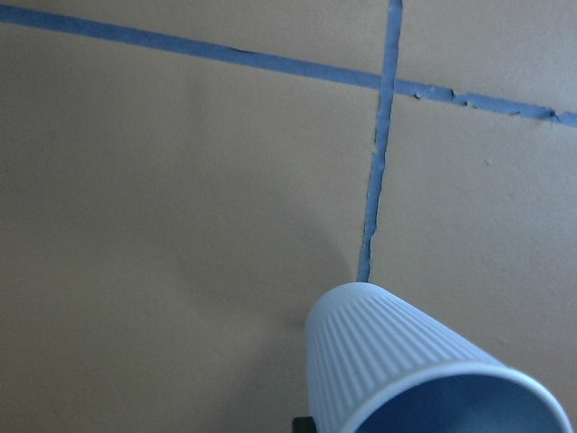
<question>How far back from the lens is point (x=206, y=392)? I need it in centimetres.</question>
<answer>26.2 centimetres</answer>
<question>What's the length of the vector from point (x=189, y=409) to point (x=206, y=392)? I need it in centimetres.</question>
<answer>1.4 centimetres</answer>
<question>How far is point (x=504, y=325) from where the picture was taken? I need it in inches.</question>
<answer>11.7 inches</answer>
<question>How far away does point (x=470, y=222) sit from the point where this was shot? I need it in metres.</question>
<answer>0.291 metres</answer>
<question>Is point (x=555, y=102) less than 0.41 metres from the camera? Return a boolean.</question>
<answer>true</answer>
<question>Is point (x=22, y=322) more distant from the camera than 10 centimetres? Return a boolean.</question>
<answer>true</answer>
